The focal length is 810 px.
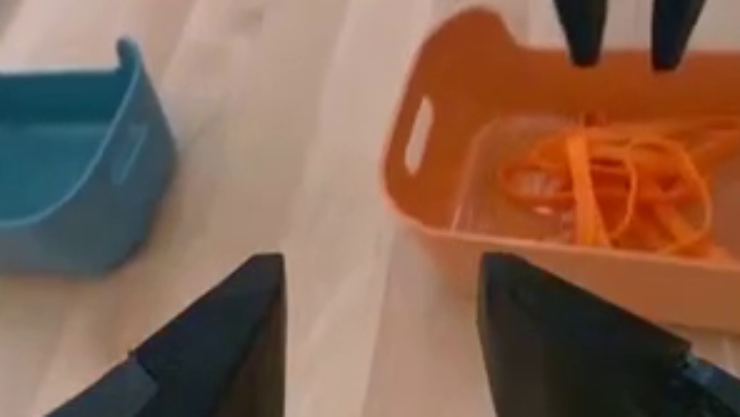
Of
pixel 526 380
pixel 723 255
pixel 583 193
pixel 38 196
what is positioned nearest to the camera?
pixel 526 380

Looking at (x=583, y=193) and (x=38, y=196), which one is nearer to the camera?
(x=583, y=193)

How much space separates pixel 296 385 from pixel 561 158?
13.2 centimetres

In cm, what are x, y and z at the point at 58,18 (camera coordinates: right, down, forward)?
(-19.2, -11.7, 48.1)

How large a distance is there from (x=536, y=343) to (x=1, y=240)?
28.4 centimetres

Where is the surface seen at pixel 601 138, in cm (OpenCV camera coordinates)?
(8.6, -2.7, 31.1)

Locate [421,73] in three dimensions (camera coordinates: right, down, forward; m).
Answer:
(0.018, -0.050, 0.301)

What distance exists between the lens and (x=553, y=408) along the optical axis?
0.280ft

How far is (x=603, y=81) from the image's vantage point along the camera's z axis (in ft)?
1.03

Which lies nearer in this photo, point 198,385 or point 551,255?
point 198,385

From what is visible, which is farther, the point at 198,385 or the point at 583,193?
the point at 583,193

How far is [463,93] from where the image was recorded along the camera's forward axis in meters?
0.32

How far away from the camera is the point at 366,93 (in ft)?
1.24

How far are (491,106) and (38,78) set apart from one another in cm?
22.2

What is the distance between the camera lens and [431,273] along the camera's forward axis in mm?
316

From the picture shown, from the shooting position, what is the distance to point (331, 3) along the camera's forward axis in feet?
1.38

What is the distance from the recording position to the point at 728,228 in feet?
0.95

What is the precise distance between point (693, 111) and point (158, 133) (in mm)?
223

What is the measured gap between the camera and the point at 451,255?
268 mm

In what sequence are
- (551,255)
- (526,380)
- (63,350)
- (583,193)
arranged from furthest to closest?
(63,350) → (583,193) → (551,255) → (526,380)

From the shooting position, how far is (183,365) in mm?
72

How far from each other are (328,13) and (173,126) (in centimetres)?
9.9
